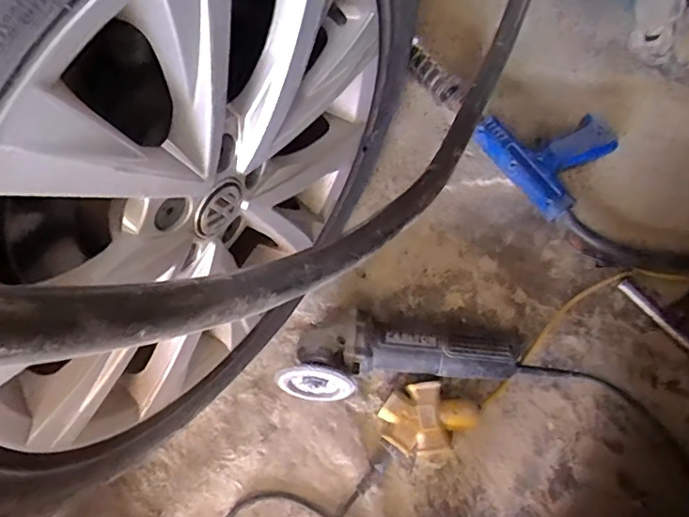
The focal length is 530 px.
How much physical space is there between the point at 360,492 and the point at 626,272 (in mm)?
446

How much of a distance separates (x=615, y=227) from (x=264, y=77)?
1.824ft

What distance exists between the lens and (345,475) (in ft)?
2.05

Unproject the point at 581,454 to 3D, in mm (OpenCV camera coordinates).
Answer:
(286, 237, 636)

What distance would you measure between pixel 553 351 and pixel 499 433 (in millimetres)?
127

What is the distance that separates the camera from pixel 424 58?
77.9 cm

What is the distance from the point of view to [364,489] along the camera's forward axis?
61.7 cm

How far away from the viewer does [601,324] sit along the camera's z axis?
2.246 ft

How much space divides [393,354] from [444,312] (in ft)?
0.38

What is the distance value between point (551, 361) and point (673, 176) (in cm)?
31.9

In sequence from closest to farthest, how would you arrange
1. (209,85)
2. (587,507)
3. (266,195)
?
(209,85) → (266,195) → (587,507)

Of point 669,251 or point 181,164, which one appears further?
point 669,251

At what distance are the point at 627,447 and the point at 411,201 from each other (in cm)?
49.3

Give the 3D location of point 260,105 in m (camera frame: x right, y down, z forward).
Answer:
(-0.062, -0.114, 0.392)

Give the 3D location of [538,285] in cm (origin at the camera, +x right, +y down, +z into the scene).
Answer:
(26.1, 3.6, 71.0)

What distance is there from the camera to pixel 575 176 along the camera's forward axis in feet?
2.44

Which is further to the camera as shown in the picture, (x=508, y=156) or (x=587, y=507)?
(x=508, y=156)

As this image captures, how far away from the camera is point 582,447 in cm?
63.8

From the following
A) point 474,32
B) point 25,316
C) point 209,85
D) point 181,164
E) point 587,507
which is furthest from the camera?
point 474,32

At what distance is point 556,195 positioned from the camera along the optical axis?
2.296ft

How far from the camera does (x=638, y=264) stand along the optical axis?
0.70 meters

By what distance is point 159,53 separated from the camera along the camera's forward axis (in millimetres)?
289

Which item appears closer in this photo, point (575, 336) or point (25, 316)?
point (25, 316)
